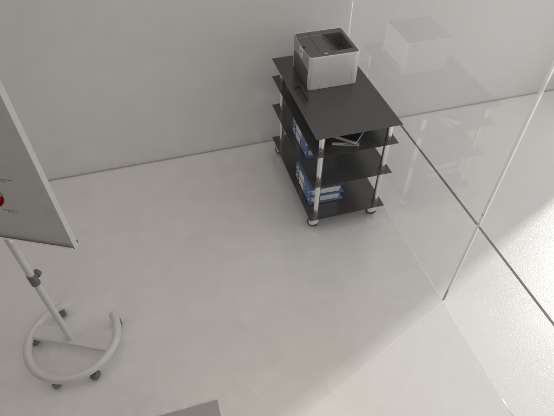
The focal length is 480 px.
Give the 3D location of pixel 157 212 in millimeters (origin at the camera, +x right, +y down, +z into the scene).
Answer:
(-901, 35, 3608)

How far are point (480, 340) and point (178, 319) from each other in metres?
1.79

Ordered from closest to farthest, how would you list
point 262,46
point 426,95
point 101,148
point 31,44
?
point 426,95, point 31,44, point 262,46, point 101,148

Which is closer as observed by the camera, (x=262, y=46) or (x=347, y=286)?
(x=347, y=286)

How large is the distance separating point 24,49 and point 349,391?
291 centimetres

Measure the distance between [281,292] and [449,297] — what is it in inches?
41.5

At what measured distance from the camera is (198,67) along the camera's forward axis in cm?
352

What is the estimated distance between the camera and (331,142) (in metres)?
3.06

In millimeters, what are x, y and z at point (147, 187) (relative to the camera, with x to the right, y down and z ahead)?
(-1025, -165, 3797)

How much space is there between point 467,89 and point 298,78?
1.25 metres

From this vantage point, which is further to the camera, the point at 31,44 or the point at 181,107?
the point at 181,107

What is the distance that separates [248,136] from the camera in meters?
4.10

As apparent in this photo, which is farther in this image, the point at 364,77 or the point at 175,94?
the point at 175,94

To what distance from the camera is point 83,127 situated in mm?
3599

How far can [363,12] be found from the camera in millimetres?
3338

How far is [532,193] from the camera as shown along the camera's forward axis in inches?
83.0

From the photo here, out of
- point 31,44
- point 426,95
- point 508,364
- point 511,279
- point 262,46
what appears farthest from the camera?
point 262,46

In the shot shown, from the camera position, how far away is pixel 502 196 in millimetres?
2305

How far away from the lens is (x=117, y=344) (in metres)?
2.77

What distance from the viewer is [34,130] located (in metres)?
3.51

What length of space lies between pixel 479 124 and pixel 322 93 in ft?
3.72

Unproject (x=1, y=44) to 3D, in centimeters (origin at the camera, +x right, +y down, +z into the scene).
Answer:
(-174, -103, 303)

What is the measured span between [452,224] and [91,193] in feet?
8.71
